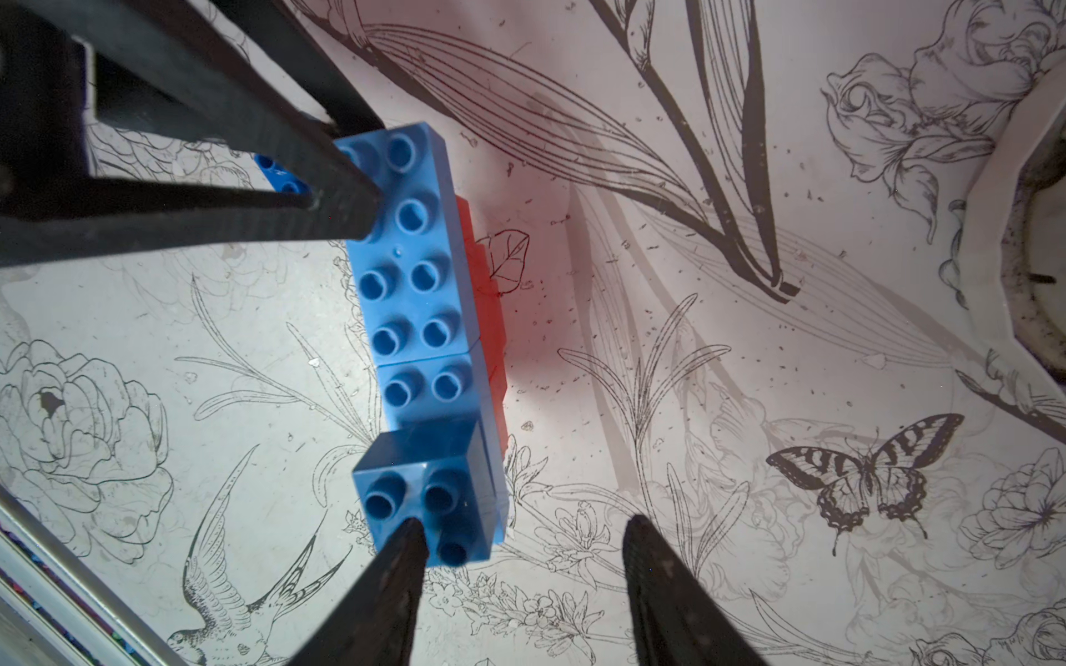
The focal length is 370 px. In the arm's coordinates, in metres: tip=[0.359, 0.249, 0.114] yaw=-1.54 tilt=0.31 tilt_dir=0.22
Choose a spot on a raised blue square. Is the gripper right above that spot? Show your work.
Raised blue square: at (426, 489)
Where the gripper would land: (538, 395)
Gap right in the picture ≈ -0.026 m
Gap up in the picture ≈ 0.012 m (as if seen from straight overhead; perspective puts the point's pixel below the landing spot)
Picture right, in the arm's axes = (cos(yaw), sin(yaw)) = (cos(-1.54), sin(-1.54)) = (0.031, -1.000)
Picture up, in the arm's axes = (-sin(yaw), cos(yaw)) = (1.000, 0.031)
Move = gap right × picture right + gap up × picture up = -0.026 × (0.031, -1.000) + 0.012 × (1.000, 0.031) = (0.011, 0.026) m
New position = tip + move = (0.359, 0.249) + (0.011, 0.026) = (0.370, 0.275) m
Distance to move = √(0.011² + 0.026²) = 0.028 m
Lined up (within 0.02 m)? 0.028 ≥ 0.02, so no
